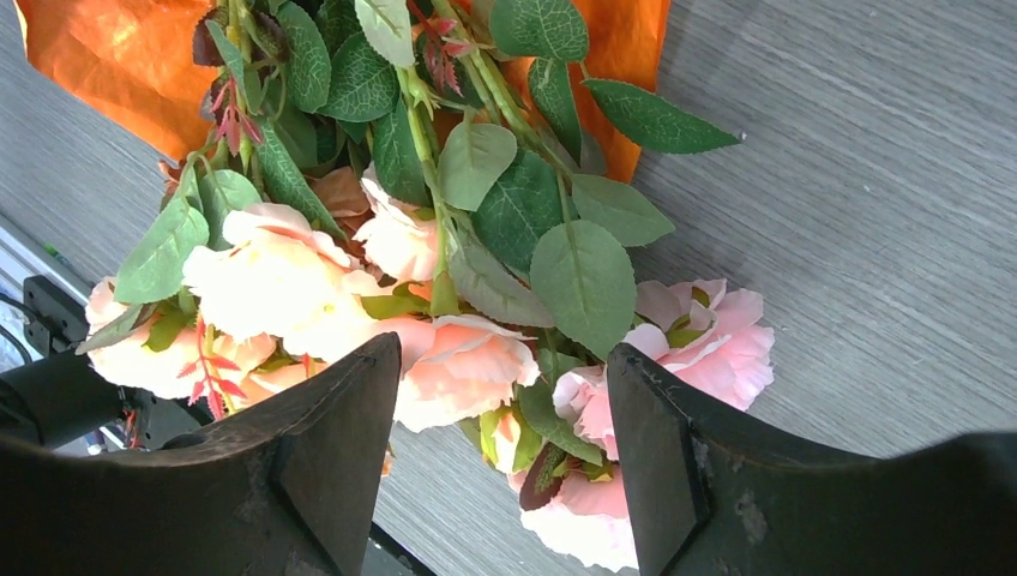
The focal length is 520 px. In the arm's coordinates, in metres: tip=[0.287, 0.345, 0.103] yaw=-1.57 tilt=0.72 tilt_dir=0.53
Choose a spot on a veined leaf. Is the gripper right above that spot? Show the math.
Veined leaf: at (648, 119)
Where the gripper would land: (513, 337)
Error right in the picture ≈ 0.029 m
Error up in the picture ≈ 0.064 m
Picture right, in the arm's axes = (cos(yaw), sin(yaw)) = (cos(-1.57), sin(-1.57)) = (0.001, -1.000)
Picture up, in the arm's axes = (-sin(yaw), cos(yaw)) = (1.000, 0.001)
Move = error right × picture right + error up × picture up = 0.029 × (0.001, -1.000) + 0.064 × (1.000, 0.001) = (0.064, -0.029) m
Target = tip + move = (0.287, 0.345) + (0.064, -0.029) = (0.351, 0.316) m
Distance to move = √(0.064² + (-0.029)²) = 0.070 m
Lined up (within 0.02 m)? 0.070 ≥ 0.02, so no
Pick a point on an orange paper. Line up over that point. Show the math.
Orange paper: at (107, 47)
Where the gripper would land: (513, 337)
Error right in the picture ≈ -0.197 m
Error up in the picture ≈ 0.096 m
Picture right, in the arm's axes = (cos(yaw), sin(yaw)) = (cos(-1.57), sin(-1.57)) = (0.001, -1.000)
Picture up, in the arm's axes = (-sin(yaw), cos(yaw)) = (1.000, 0.001)
Move = error right × picture right + error up × picture up = -0.197 × (0.001, -1.000) + 0.096 × (1.000, 0.001) = (0.096, 0.197) m
Target = tip + move = (0.287, 0.345) + (0.096, 0.197) = (0.383, 0.542) m
Distance to move = √(0.096² + 0.197²) = 0.219 m
Already lined up (within 0.02 m)? 0.219 ≥ 0.02, so no
